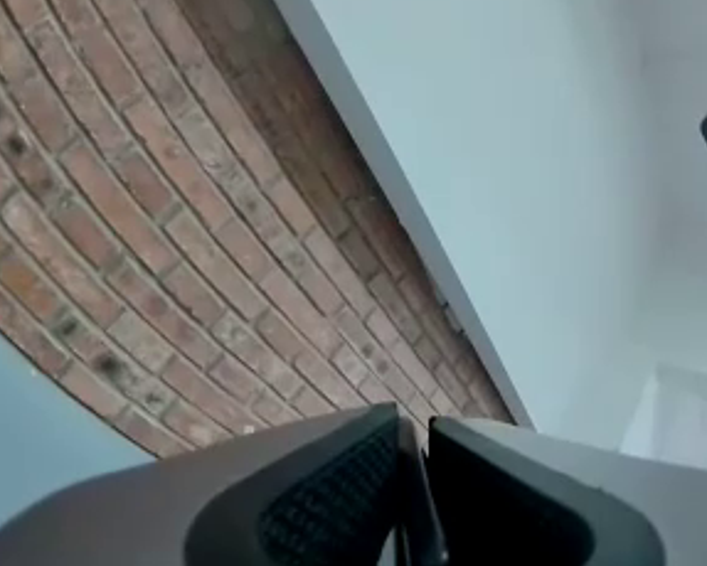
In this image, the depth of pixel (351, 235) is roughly 782 millimeters.
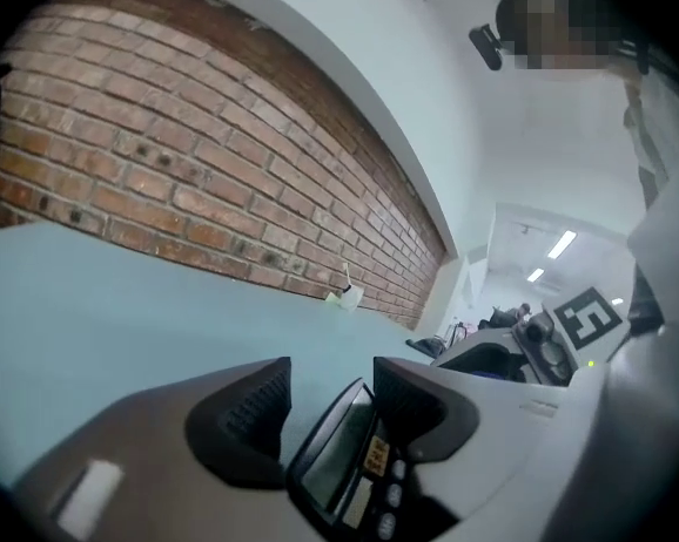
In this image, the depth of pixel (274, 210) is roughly 465 millimeters.
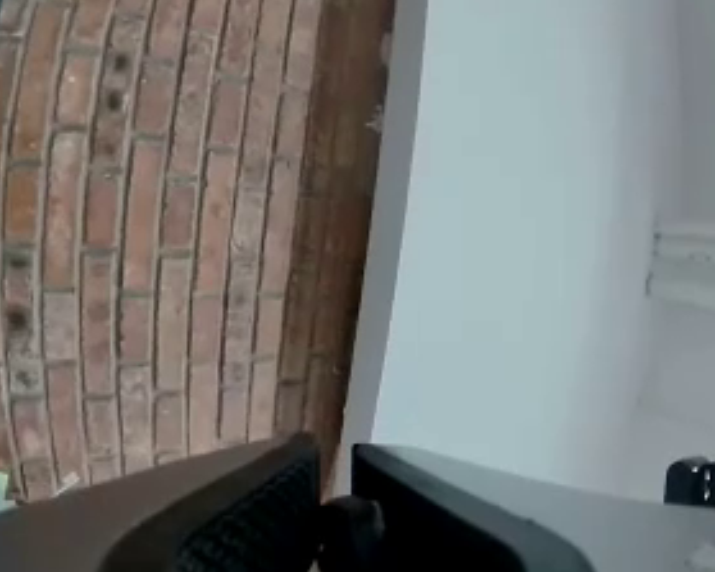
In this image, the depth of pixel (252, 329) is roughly 688 millimeters.
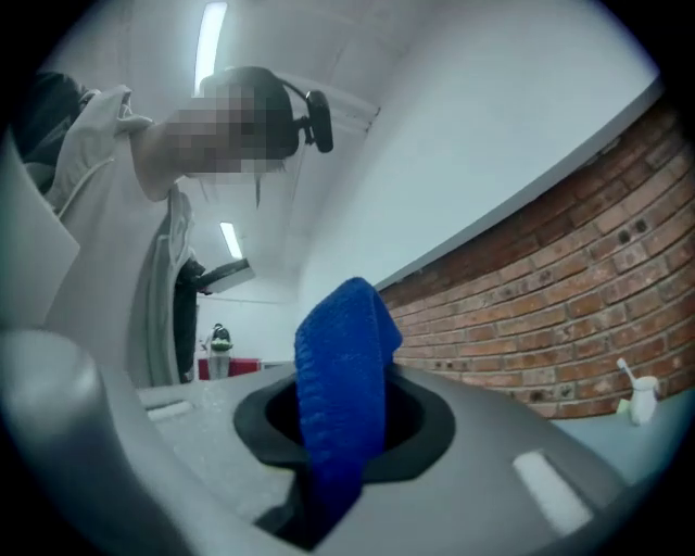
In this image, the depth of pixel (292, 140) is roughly 224 millimeters.
